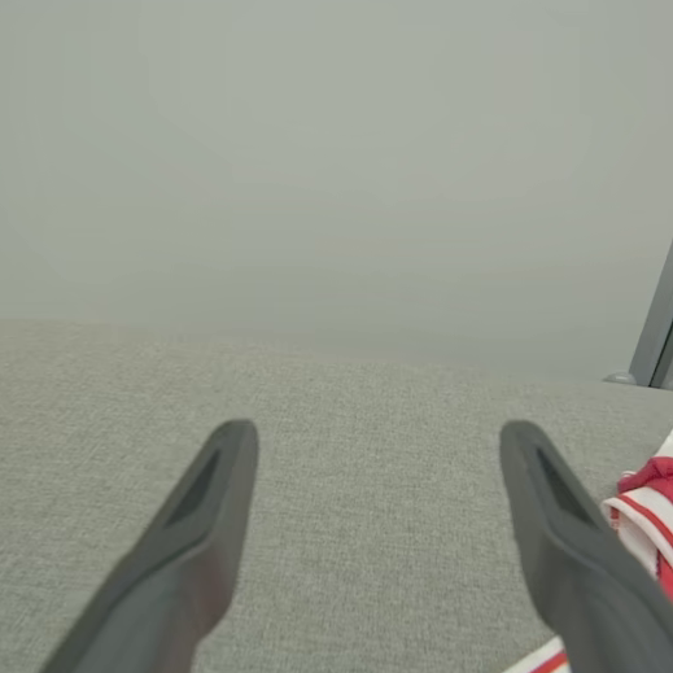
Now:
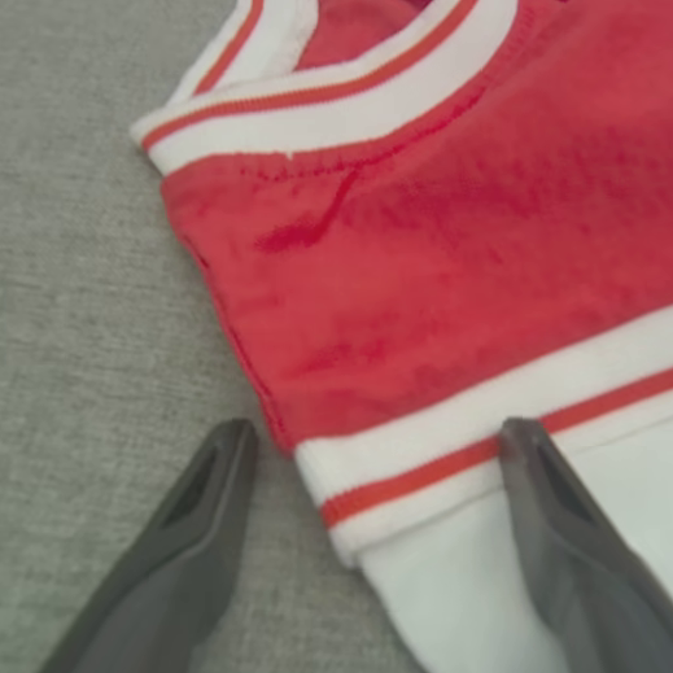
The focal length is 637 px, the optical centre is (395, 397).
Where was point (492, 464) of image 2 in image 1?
out of view
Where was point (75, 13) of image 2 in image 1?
hidden
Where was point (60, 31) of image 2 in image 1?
hidden
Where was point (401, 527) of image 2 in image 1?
out of view
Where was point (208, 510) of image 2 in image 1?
on the gripper
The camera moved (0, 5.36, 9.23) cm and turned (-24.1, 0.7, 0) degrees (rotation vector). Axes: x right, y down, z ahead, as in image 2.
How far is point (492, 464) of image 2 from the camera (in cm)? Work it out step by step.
In image 1: out of view, so can't triangulate
Depth ≈ 10.8 cm
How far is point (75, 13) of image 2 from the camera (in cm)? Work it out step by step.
In image 1: hidden, so can't triangulate
Depth ≈ 15.2 cm
